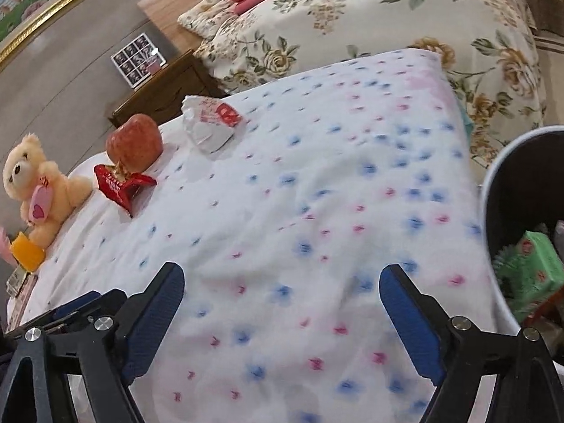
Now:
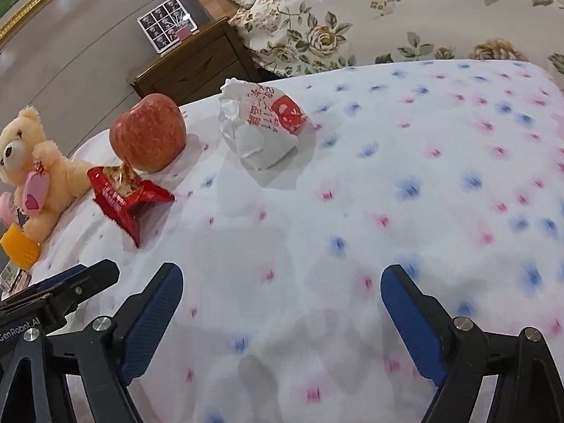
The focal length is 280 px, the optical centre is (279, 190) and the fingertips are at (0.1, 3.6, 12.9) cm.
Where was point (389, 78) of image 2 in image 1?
[297, 82]
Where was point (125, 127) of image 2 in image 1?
[118, 137]
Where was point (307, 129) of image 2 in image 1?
[242, 123]
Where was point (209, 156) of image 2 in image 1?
[180, 152]
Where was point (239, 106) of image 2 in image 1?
[194, 111]
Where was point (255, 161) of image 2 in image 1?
[207, 145]
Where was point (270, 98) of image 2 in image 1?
[214, 105]
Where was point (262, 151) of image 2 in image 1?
[211, 138]
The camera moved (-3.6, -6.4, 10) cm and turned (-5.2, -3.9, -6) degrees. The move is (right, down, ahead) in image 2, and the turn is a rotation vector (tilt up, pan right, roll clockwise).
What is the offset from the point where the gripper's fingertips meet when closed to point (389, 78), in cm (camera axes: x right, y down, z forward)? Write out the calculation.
Same point in image 1: (297, 82)
Lens distortion: too large to triangulate
Depth: about 22.5 cm
Right of the camera: about 10.0 cm
Down from the camera: about -10.2 cm
From the fingertips = (right, down, depth) - fingertips = (10.0, -10.2, 22.5) - (0.1, 3.6, 12.9) = (9.9, -13.8, 9.6) cm
If I closed now, would that point be between the fingertips? no
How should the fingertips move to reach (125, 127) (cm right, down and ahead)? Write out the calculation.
Same point in image 1: (118, 137)
Lens distortion: too large to triangulate
Depth: about 25.2 cm
Right of the camera: about -15.9 cm
Down from the camera: about -6.5 cm
From the fingertips = (right, down, depth) - fingertips = (-15.9, -6.5, 25.2) - (0.1, 3.6, 12.9) = (-16.0, -10.1, 12.3) cm
If I closed now, would that point be between the fingertips? no
